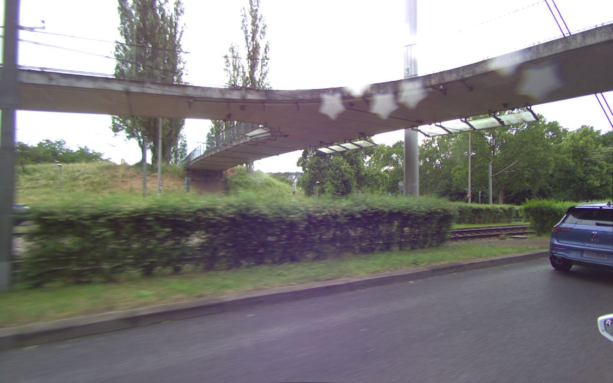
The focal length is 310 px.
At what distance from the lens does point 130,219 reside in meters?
5.38

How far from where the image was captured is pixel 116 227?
5.61 metres

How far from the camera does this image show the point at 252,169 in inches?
1930

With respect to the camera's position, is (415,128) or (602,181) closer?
(415,128)

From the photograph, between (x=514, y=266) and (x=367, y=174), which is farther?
(x=367, y=174)

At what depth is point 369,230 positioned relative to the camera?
26.8ft

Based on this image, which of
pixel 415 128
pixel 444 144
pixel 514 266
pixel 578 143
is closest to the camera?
pixel 514 266

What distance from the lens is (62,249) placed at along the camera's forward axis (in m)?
5.00

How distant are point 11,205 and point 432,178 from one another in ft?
223

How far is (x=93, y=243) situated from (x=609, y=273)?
8.48m

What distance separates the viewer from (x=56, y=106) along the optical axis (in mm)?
11643

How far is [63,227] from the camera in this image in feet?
16.2

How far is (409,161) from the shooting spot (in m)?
17.9

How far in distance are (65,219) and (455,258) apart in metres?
7.42

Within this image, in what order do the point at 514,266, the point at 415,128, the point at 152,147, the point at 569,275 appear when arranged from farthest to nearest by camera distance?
1. the point at 152,147
2. the point at 415,128
3. the point at 514,266
4. the point at 569,275

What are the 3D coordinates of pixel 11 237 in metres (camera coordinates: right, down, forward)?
(-4.53, 0.64, 4.79)

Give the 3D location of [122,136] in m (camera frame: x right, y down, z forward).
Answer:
(-23.59, -6.98, 39.86)

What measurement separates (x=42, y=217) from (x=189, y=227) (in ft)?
6.97

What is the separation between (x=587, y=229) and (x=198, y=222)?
6.95 meters

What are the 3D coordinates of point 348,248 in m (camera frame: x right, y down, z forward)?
(0.98, 1.31, 7.87)

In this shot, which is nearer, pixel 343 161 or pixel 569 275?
pixel 569 275

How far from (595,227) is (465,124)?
35.5ft

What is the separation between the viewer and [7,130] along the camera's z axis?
464cm
